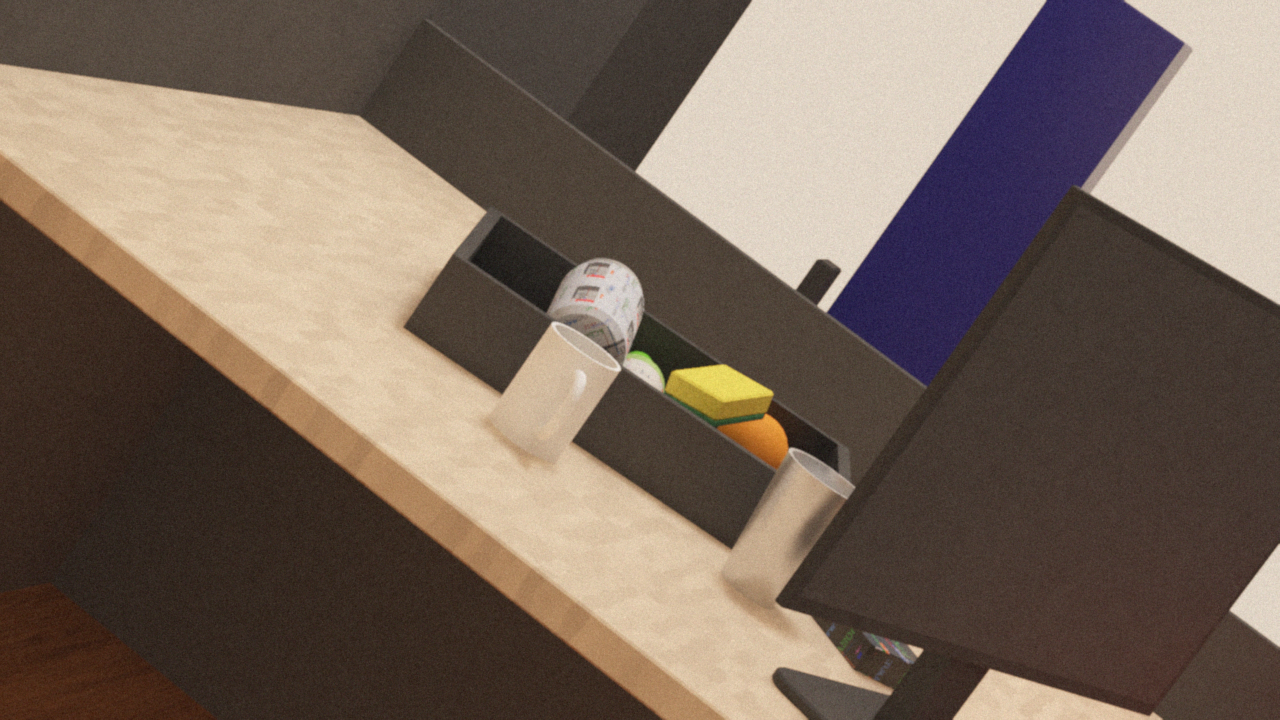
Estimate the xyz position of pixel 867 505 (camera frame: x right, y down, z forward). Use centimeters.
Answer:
(15.2, 9.7, 200.2)

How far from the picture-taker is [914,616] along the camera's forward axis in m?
2.121

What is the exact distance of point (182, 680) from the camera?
3.263 m

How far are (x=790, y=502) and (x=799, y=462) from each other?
0.199 feet

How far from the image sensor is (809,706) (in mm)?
2176

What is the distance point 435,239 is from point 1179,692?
0.860 meters

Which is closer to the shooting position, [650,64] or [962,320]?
[650,64]

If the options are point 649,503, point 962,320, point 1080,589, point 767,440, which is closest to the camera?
point 1080,589

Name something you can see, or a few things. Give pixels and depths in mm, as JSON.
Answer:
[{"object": "mug", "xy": [554, 392], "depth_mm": 2353}]

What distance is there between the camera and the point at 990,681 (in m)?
2.651

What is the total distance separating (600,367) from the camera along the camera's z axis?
235.2 centimetres

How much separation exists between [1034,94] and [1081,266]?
365.6 cm

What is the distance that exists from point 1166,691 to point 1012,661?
24.3 centimetres

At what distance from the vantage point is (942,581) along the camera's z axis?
2.117m

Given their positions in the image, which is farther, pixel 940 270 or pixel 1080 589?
pixel 940 270

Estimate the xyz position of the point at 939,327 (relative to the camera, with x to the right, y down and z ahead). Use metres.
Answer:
(0.566, -0.061, 5.661)

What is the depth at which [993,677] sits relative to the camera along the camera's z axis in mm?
2673

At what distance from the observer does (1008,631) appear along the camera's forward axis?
2216mm
